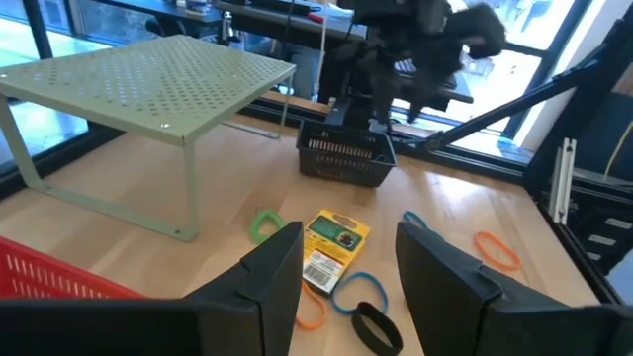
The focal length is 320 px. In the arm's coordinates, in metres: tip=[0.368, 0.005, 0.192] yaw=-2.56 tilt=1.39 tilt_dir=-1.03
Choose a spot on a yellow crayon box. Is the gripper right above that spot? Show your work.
Yellow crayon box: at (334, 233)
Where the gripper would land: below the image
Gap right in the image ≈ 0.044 m
Gap up in the image ≈ 0.221 m
Image right, in the arm's axes = (cos(yaw), sin(yaw)) = (cos(-2.56), sin(-2.56)) = (-0.836, -0.549)
Image up, in the arm's axes = (-sin(yaw), cos(yaw)) = (0.549, -0.836)
Move = gap right × image right + gap up × image up = 0.044 × (-0.836, -0.549) + 0.221 × (0.549, -0.836) = (0.085, -0.209) m
Target = tip + move = (0.368, 0.005) + (0.085, -0.209) = (0.453, -0.204) m
Length of the move = √(0.085² + (-0.209)²) = 0.226 m
Lined up (within 0.02 m)? 0.226 ≥ 0.02, so no
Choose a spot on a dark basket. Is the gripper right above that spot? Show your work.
Dark basket: at (330, 159)
Where the gripper would land: below the image
Gap right in the image ≈ 0.034 m
Gap up in the image ≈ 0.345 m
Image right, in the arm's axes = (cos(yaw), sin(yaw)) = (cos(-2.56), sin(-2.56)) = (-0.836, -0.549)
Image up, in the arm's axes = (-sin(yaw), cos(yaw)) = (0.549, -0.836)
Move = gap right × image right + gap up × image up = 0.034 × (-0.836, -0.549) + 0.345 × (0.549, -0.836) = (0.161, -0.307) m
Target = tip + move = (0.368, 0.005) + (0.161, -0.307) = (0.529, -0.302) m
Length of the move = √(0.161² + (-0.307)²) = 0.347 m
Lined up (within 0.02 m)? 0.347 ≥ 0.02, so no
